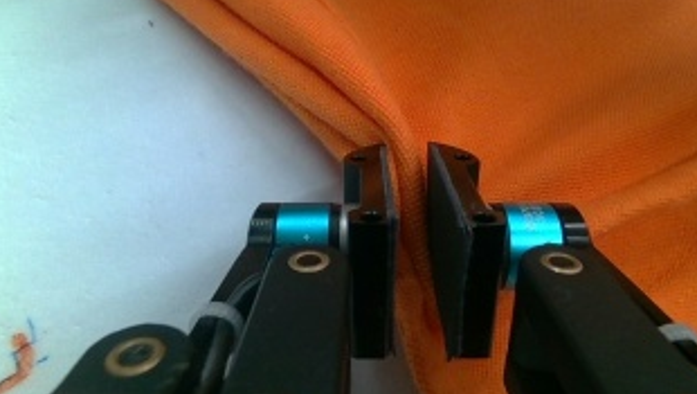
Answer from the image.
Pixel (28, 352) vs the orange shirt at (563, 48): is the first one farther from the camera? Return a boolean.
False
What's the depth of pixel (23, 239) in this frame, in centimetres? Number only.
10.7
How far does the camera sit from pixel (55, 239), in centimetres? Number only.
10.8
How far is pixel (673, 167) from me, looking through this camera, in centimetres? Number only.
13.2
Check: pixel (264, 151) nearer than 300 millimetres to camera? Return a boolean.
True
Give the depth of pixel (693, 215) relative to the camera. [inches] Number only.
5.2
